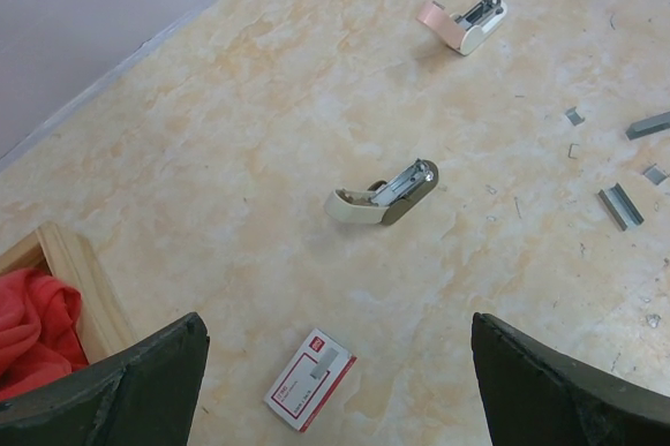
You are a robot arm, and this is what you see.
[request] How much is the distance from the small cream stapler @ (465, 31) to the small red-and-white box @ (320, 365) (millimeters)?
[reply] 305
[request] Could a parallel gripper set to 80 mm close around the small red-and-white box @ (320, 365)? Reply YES or NO.
[reply] YES
[request] What distance separates the small red-and-white box @ (320, 365) from the camera (millimeters)?
[reply] 337
